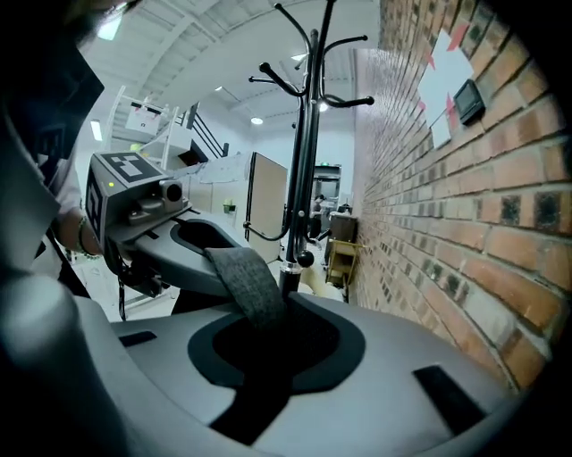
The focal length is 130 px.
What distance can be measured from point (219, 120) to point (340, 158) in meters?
4.128

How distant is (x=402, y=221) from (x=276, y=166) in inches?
75.70

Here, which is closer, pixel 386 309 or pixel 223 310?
pixel 223 310

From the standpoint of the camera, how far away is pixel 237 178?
67.01 inches

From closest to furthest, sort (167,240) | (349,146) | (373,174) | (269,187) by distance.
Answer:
(167,240) < (373,174) < (269,187) < (349,146)

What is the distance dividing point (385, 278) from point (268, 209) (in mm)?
1748

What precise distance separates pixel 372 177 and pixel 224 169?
192.7 centimetres

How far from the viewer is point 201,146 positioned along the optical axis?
2931 mm

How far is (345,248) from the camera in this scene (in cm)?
144.5

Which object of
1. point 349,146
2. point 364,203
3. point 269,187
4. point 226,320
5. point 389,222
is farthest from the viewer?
point 349,146

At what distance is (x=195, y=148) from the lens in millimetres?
2712

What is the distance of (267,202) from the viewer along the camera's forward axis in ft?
6.574

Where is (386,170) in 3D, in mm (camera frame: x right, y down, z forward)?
(747, -434, 811)

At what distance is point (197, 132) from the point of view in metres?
2.671

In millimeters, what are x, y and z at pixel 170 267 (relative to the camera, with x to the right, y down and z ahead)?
(-81, 27, 77)

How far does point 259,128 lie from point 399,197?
19.534ft

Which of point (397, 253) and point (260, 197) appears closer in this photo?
point (397, 253)

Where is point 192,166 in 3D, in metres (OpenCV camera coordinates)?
(-1.739, -1.179, 2.126)

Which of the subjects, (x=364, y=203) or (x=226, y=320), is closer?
(x=226, y=320)

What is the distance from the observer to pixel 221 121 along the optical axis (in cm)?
333.3

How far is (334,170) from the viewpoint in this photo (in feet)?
14.362

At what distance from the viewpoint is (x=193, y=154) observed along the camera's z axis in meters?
2.769

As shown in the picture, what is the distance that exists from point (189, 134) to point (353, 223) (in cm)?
370.9
